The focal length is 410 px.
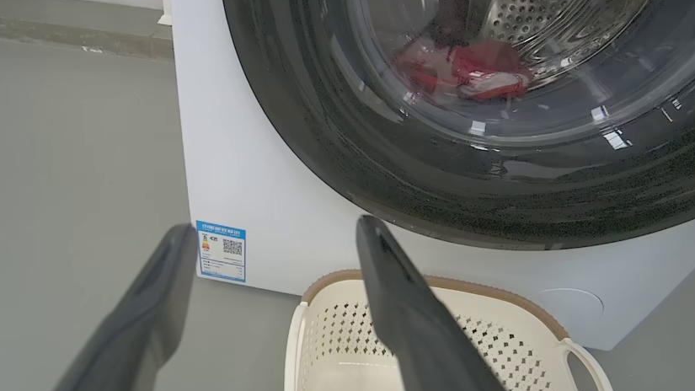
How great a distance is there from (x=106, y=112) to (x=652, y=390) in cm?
100.5

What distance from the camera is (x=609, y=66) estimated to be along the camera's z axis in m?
0.39

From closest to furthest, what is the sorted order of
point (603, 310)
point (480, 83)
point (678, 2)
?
point (678, 2)
point (480, 83)
point (603, 310)

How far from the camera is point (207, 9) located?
32.0cm

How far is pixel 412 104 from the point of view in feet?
1.30

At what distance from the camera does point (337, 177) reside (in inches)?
15.63

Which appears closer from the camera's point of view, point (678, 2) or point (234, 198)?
point (678, 2)

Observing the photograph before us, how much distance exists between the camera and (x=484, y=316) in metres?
0.51

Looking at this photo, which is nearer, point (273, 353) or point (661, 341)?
point (273, 353)

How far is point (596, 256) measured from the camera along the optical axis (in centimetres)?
48.9

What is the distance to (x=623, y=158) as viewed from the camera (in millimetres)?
370

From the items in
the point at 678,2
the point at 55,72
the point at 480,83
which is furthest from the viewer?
the point at 55,72

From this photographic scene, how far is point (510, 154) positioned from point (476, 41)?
115 millimetres

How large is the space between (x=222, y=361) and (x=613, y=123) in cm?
46.6

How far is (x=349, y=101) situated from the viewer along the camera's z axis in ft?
1.18

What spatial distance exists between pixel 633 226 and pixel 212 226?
42.2 cm

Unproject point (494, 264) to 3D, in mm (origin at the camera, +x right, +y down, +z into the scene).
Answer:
(162, 77, 509)

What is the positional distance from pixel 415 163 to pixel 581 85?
0.564 ft

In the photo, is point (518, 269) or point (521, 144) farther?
point (518, 269)

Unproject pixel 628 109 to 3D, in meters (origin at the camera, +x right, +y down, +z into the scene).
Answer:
(0.231, -0.072, 0.372)

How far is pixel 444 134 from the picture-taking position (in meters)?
0.40

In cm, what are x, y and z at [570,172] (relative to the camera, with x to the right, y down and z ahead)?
(18.7, -2.1, 38.2)

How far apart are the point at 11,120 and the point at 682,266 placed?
42.58 inches
